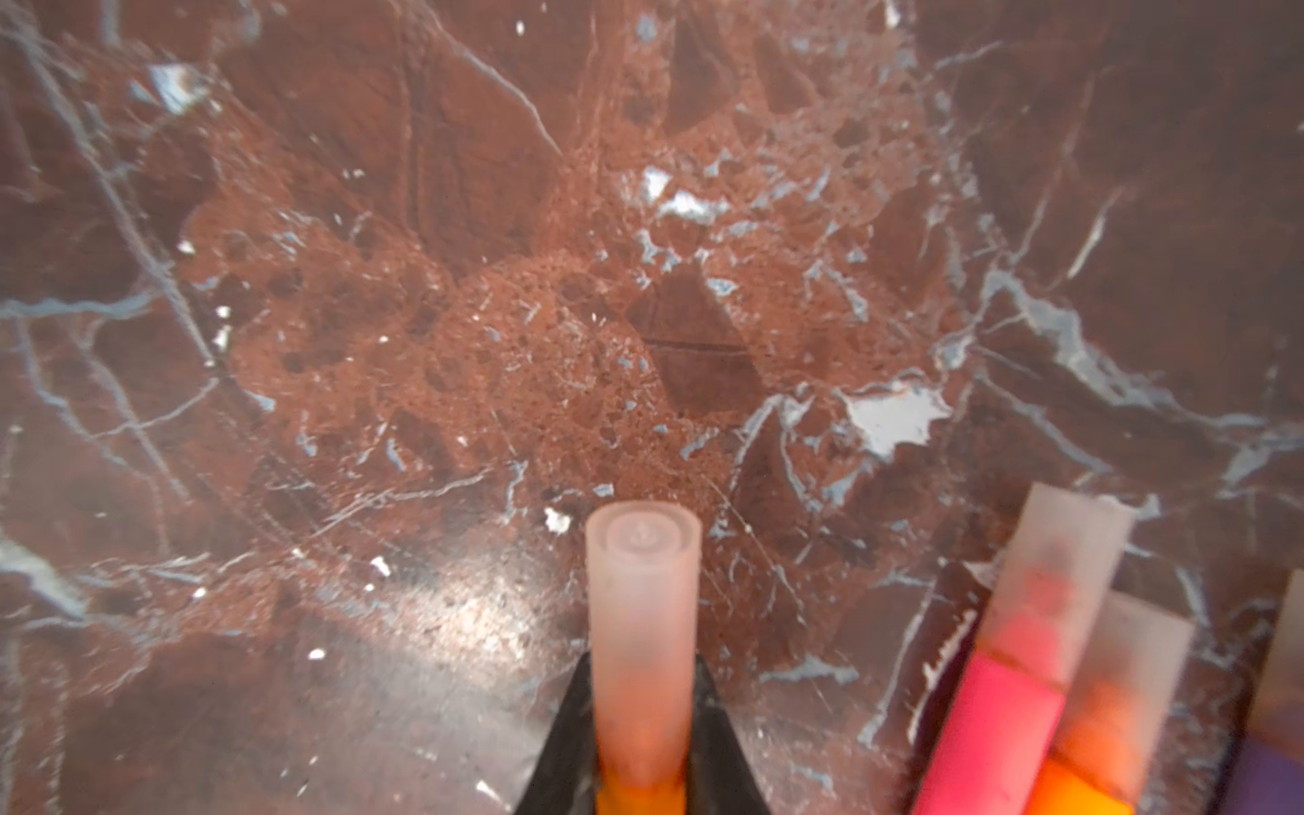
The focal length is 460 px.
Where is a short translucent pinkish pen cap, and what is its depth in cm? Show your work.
Location: (1070, 536)
Edge pixels: (1018, 666), (1086, 496)
Size in pixels = √((1086 - 1018)² + (666 - 496)²) = 183 px
Actual size ≈ 3.4 cm
Depth = focal length · actual size / size in pixels = 460 · 3.4 / 183 = 8.5 cm
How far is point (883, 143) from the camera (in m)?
0.098
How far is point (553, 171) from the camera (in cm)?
10.0
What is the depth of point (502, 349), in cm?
10.3
